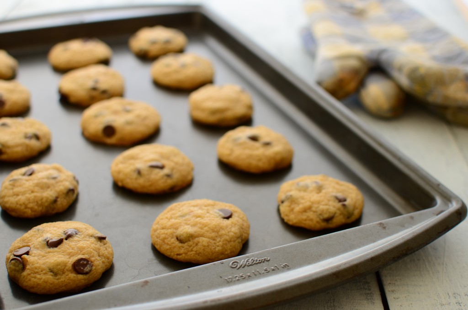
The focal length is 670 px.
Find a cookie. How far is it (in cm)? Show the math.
Position in the image: (58, 257)
Edges: (7, 266), (113, 250)
Span in pixels = √((113 - 7)² + (266 - 250)²) = 107 px
Actual span ≈ 5.7 cm
Depth = focal length · actual span / span in pixels = 670 · 5.7 / 107 = 35.7 cm
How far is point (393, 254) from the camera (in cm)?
34.6
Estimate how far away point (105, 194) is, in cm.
43.0
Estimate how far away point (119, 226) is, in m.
0.40
